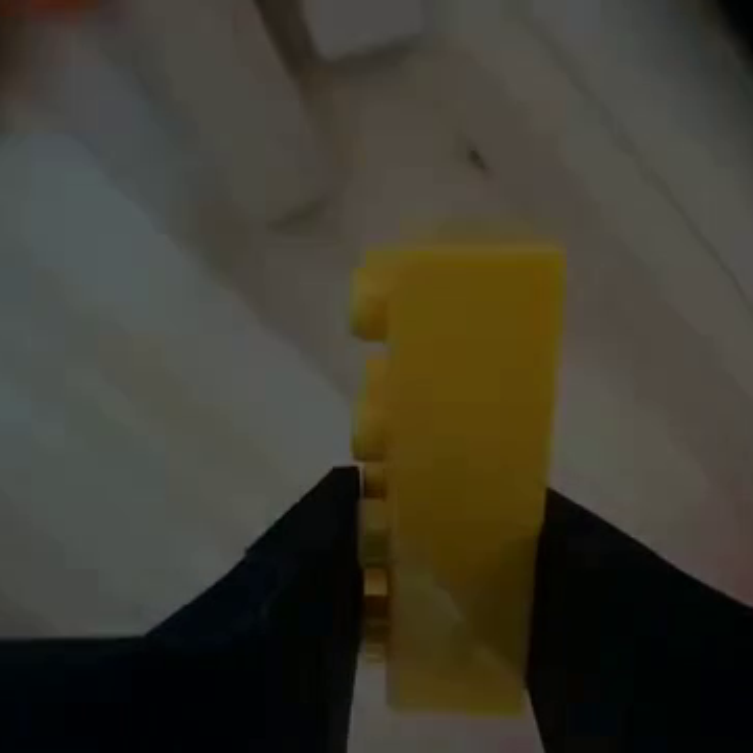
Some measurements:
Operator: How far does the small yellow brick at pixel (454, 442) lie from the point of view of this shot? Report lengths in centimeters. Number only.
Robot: 8.4
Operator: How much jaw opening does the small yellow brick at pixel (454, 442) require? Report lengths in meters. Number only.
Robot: 0.024
